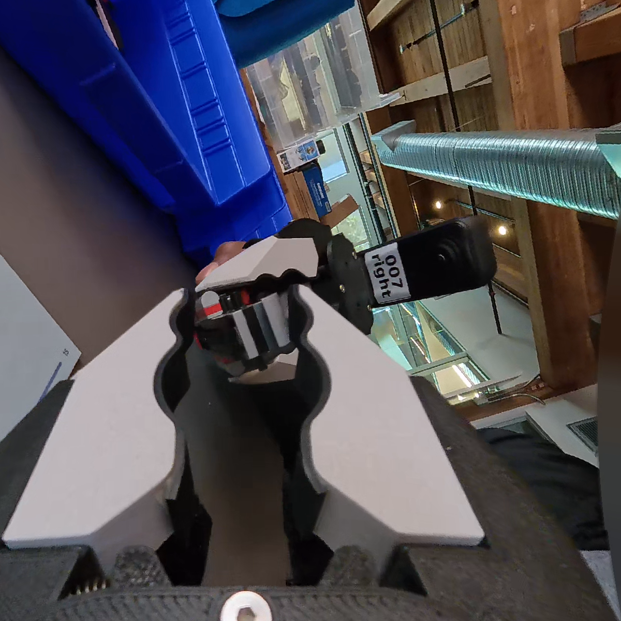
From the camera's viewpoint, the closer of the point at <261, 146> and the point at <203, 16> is the point at <261, 146>.
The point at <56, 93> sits 219 millimetres from the camera.
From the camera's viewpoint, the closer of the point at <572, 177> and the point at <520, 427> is the point at <572, 177>.
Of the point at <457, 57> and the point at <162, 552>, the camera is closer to the point at <162, 552>.
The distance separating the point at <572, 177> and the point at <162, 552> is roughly 3181 millimetres.
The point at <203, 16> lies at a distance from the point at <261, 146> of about 169 millimetres.
